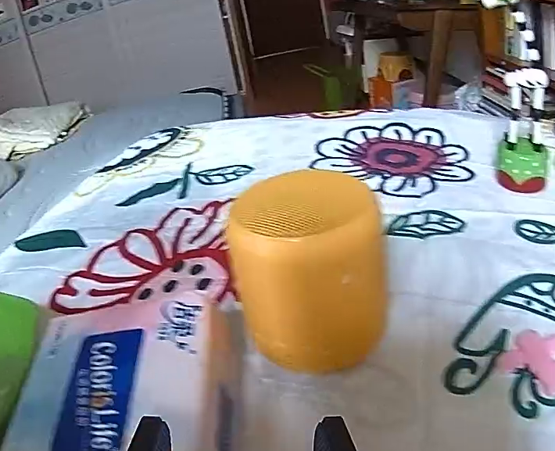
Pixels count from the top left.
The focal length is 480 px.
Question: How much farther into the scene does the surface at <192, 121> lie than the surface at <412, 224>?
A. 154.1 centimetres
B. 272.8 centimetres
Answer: A. 154.1 centimetres

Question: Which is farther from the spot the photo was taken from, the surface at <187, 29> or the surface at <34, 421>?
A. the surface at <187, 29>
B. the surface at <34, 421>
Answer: A. the surface at <187, 29>

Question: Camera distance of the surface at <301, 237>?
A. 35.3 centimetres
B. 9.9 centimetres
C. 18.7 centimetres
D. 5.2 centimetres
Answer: C. 18.7 centimetres

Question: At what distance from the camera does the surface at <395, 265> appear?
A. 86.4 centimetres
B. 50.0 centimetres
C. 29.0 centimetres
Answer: C. 29.0 centimetres

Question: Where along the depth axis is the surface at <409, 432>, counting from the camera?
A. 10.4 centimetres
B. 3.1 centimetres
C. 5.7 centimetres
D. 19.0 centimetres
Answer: D. 19.0 centimetres

